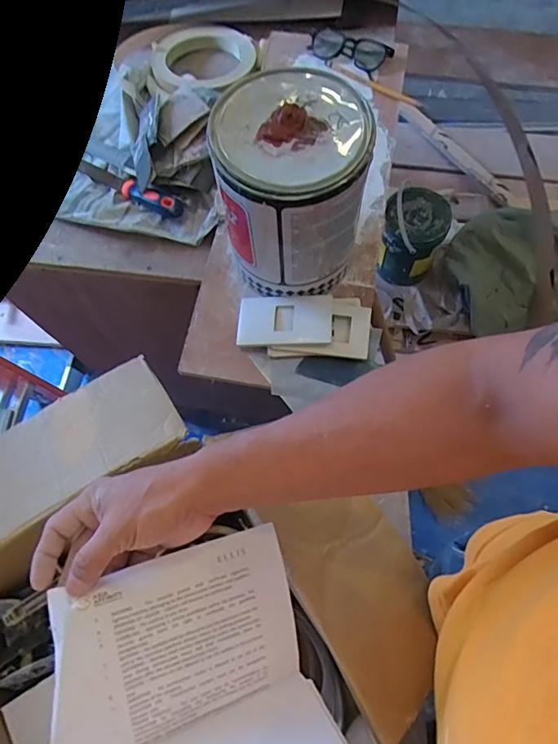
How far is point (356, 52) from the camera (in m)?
0.76
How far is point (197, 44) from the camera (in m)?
0.79
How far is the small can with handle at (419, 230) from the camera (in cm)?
129.6
